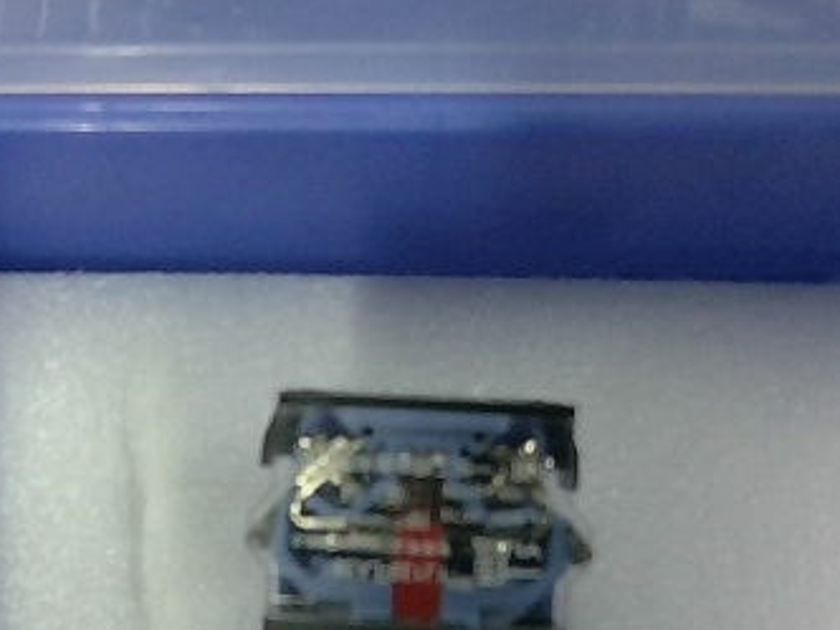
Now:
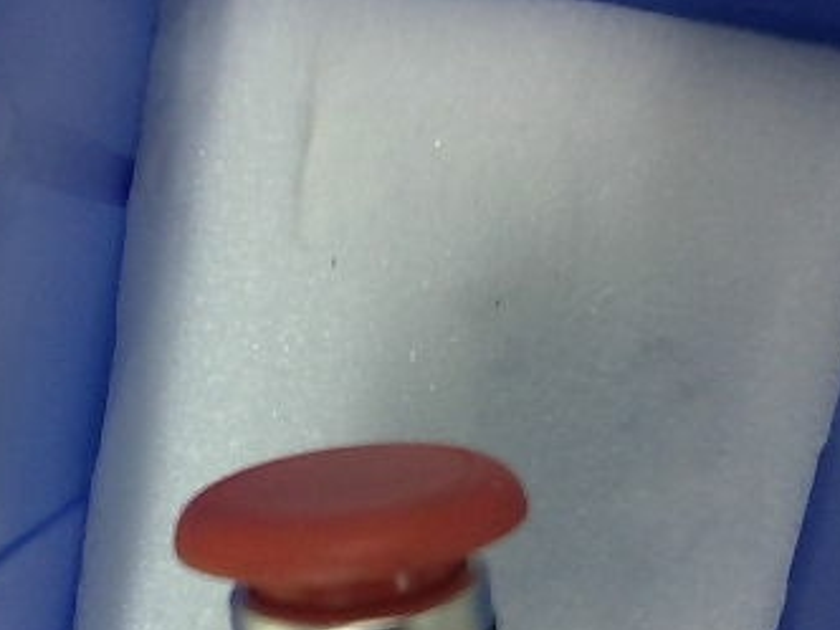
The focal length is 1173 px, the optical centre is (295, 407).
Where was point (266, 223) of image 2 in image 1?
out of view
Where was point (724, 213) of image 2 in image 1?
[731, 534]
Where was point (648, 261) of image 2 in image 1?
[637, 615]
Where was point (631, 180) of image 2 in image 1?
[593, 510]
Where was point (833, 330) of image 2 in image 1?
out of view
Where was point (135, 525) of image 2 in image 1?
out of view
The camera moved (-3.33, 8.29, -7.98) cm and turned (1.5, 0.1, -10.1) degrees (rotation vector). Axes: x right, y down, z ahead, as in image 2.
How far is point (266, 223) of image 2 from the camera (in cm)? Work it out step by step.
Match in image 1: out of view, so can't triangulate
Depth by eye ~ 27.8 cm
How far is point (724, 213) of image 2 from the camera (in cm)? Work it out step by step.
Match in image 1: (731, 534)
Lens distortion: small
With the camera's turn undone = (731, 534) rotated by (-1.5, -0.1, 10.1) degrees = (699, 640)
Disparity in y = 640 - 213 = 427 px
Pixels from centre = 640 - 407 = 233 px
Depth = (focal length * move down - pixels from centre * move ahead) / disparity = (1173 * 8.29 - 233 * (-7.98)) / 427 = (9724.17 - (-1859.34)) / 427 = 11583.51 / 427 = 27.1 cm
